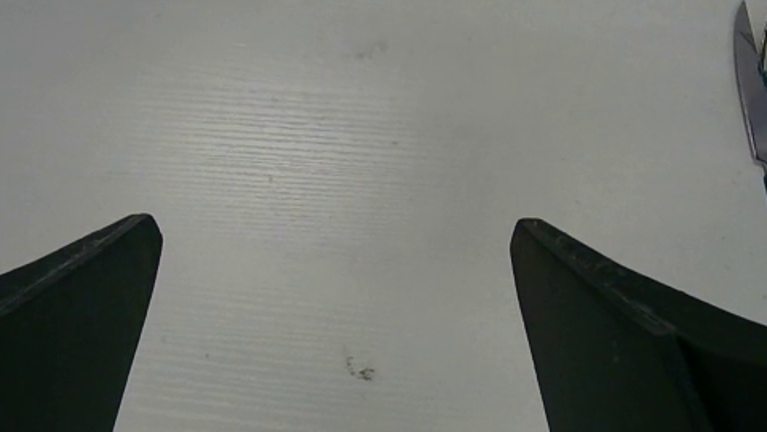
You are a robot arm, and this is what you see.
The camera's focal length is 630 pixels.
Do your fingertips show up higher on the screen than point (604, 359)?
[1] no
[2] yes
[2] yes

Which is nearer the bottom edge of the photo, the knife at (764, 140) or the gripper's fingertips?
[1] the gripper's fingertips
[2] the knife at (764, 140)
[1] the gripper's fingertips

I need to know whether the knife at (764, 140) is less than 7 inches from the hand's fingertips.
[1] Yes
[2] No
[2] No

